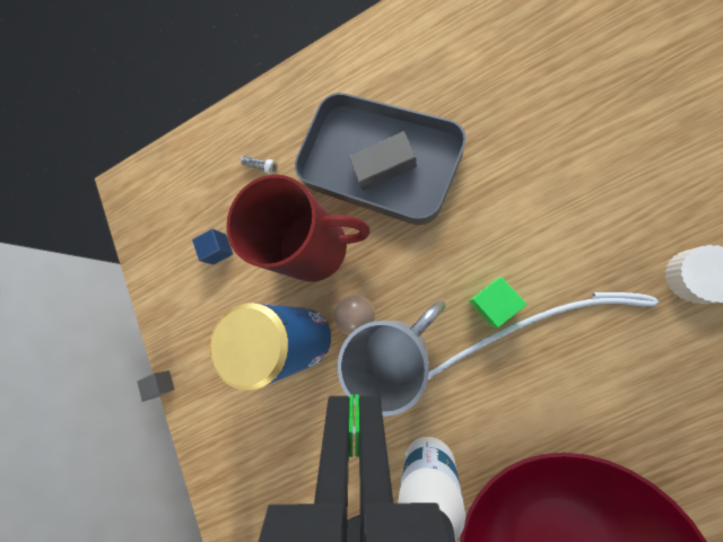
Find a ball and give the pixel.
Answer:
[353,313]

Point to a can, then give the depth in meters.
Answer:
(267, 343), 0.240 meters

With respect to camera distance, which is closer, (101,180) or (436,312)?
(436,312)

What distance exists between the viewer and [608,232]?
31.5cm

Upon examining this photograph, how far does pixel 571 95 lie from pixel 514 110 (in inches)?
2.28

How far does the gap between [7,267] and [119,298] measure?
7.07 inches

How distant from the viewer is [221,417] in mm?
367

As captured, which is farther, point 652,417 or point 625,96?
point 625,96

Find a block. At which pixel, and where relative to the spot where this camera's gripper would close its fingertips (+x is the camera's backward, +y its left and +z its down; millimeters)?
(497, 303), offset (-158, -129, -28)

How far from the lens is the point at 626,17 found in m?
0.343

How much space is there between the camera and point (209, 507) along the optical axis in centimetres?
35.4

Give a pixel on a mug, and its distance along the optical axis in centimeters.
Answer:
(388, 361), 33.5 centimeters

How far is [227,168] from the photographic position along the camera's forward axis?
41.5 cm

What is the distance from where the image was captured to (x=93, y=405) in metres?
0.514

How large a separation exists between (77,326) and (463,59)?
2.372 feet

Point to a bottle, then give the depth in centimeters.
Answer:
(434, 482), 23.5 centimeters

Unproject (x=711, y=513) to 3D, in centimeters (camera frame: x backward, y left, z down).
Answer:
(-26.8, -29.4, 20.4)

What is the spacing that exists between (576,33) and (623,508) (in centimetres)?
47.1

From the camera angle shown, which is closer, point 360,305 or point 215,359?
point 215,359

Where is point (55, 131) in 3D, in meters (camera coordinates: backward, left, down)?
(-1.728, 1.656, -0.756)

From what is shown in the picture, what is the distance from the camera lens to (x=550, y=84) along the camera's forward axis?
0.348 metres

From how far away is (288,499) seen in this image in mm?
338
